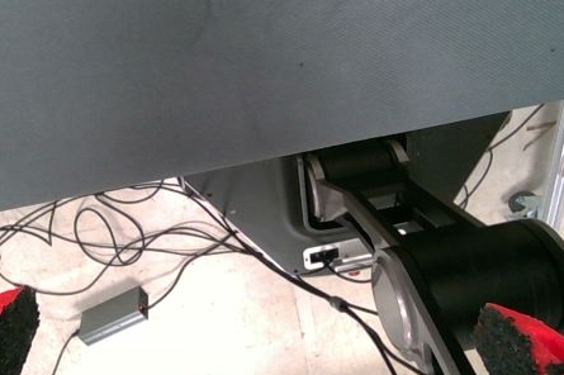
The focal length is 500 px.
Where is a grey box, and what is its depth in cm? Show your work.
Position in the image: (121, 312)
Edge pixels: (80, 329), (148, 300)
Size in pixels = √((148 − 80)² + (329 − 300)²) = 74 px
Actual size ≈ 22.3 cm
Depth = focal length × actual size ÷ size in pixels = 500 × 22.3 ÷ 74 = 150.7 cm
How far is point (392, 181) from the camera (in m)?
0.806
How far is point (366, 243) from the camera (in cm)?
75.4
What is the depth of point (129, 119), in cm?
20.7
